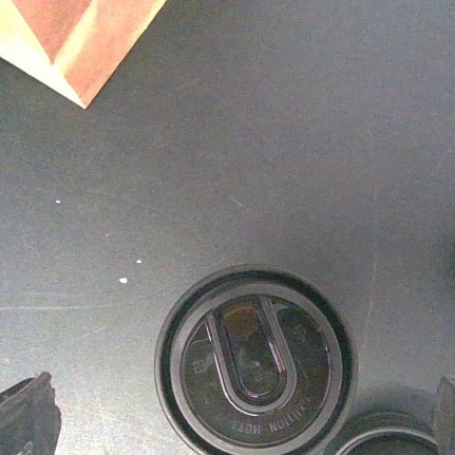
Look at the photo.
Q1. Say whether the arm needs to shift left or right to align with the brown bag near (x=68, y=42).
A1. left

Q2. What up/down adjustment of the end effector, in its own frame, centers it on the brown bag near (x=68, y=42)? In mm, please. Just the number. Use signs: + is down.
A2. -80

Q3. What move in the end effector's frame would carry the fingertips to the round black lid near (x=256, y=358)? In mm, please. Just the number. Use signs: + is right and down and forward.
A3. (5, 43, 65)

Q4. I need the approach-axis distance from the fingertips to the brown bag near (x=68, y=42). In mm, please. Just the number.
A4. 232

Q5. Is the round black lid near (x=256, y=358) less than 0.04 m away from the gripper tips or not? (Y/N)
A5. N

